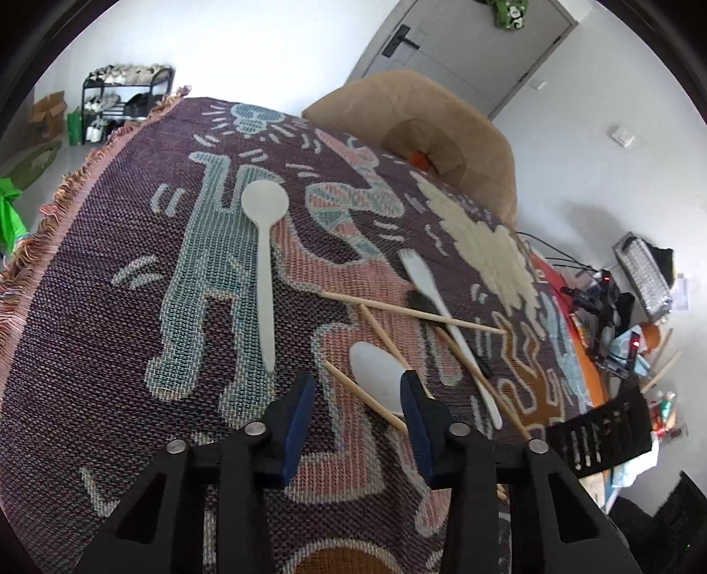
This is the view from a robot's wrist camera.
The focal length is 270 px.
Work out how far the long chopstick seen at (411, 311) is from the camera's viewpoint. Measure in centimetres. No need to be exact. Close to 21 centimetres.
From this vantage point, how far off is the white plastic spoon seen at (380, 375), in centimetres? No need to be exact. Roughly 16 centimetres from the viewpoint.
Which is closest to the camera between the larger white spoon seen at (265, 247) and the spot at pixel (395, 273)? Should be the larger white spoon seen at (265, 247).
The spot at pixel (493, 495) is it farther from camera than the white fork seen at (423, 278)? no
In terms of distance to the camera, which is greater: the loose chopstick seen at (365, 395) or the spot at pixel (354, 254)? The spot at pixel (354, 254), it's more distant.
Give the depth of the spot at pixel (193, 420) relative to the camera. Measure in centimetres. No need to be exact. I'd estimate 10 centimetres.
